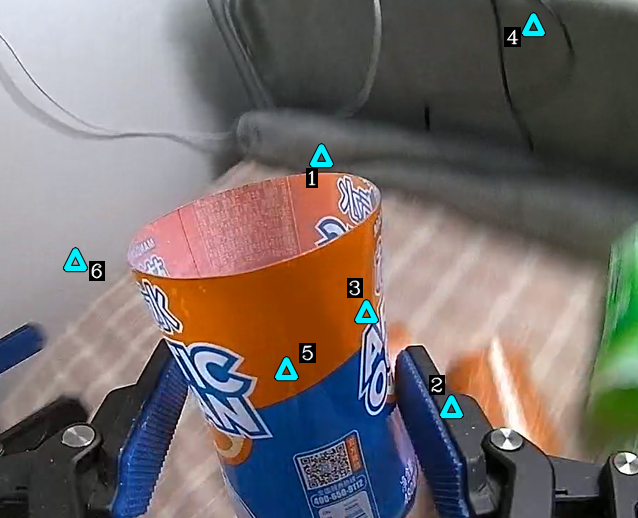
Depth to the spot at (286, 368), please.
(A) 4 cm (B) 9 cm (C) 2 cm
B
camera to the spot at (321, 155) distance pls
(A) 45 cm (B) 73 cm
A
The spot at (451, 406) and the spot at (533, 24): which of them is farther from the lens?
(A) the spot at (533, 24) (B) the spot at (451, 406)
A
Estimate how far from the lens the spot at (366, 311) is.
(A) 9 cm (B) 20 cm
A
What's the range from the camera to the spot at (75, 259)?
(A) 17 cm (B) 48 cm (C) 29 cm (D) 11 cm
B
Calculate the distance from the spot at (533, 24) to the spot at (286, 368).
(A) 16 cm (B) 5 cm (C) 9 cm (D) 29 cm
D
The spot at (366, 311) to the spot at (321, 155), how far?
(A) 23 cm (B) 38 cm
B
